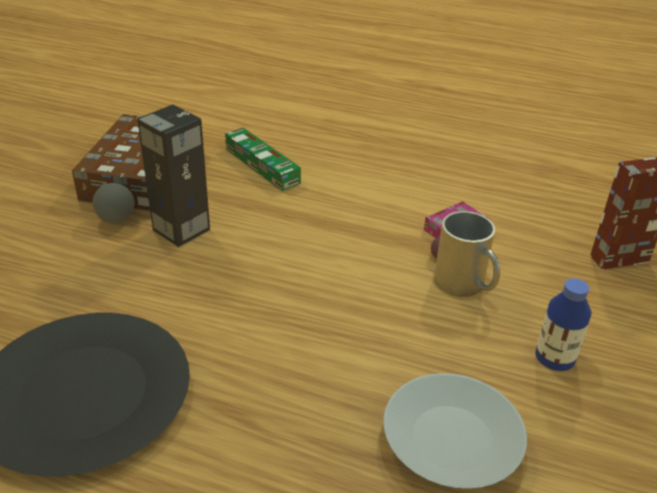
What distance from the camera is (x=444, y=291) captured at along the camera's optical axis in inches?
43.60

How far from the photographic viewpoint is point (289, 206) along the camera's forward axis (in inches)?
50.34

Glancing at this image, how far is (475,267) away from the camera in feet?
3.508

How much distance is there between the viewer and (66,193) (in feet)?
4.233

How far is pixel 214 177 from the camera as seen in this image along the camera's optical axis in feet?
4.420

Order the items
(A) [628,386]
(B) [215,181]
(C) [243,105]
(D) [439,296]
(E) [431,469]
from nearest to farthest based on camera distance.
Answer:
(E) [431,469]
(A) [628,386]
(D) [439,296]
(B) [215,181]
(C) [243,105]

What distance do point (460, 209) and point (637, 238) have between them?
0.923 feet

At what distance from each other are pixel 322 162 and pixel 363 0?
3.103ft

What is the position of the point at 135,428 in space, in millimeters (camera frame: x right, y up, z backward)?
(-232, -218, -875)

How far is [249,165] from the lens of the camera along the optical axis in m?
1.377

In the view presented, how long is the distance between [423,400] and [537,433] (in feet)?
0.468

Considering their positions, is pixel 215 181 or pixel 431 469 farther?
pixel 215 181

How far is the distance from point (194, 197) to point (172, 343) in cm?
26.8

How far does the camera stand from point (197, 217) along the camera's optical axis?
3.867 ft

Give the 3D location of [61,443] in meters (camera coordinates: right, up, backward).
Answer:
(-0.314, -0.232, -0.860)

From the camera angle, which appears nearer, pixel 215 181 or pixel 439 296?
pixel 439 296

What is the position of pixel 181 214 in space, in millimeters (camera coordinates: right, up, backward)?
(-231, 50, -1148)

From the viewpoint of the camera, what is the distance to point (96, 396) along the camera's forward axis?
0.921m

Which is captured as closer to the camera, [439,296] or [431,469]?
[431,469]

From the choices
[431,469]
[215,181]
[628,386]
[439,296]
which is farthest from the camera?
[215,181]

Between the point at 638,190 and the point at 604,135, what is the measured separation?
484mm

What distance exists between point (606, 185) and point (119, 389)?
94.9cm

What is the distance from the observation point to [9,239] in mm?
1179
